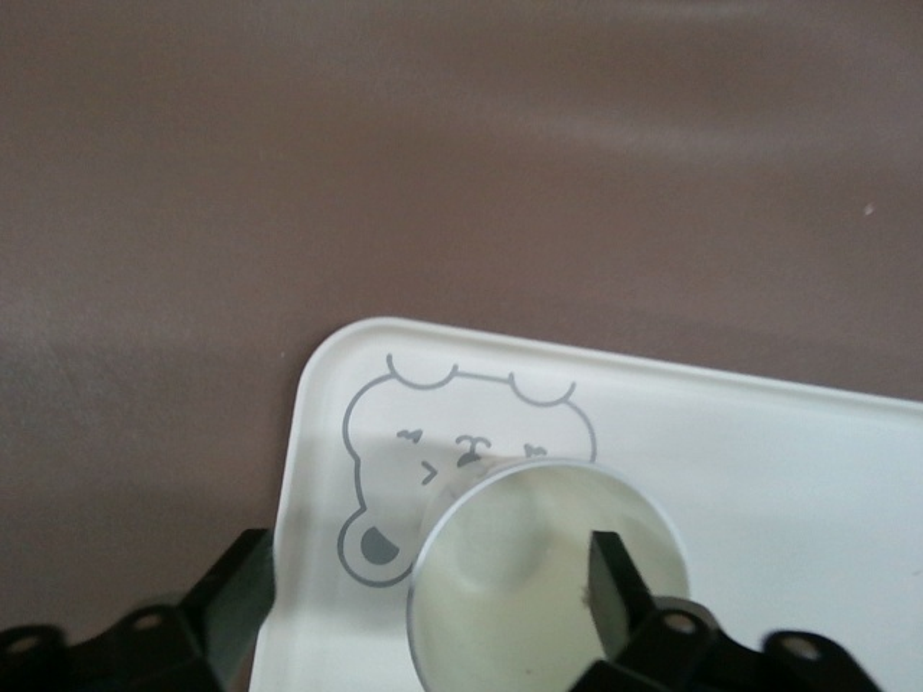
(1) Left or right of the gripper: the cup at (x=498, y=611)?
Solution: right
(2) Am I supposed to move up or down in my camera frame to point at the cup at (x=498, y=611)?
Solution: down
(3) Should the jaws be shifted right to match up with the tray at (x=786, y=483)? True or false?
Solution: true
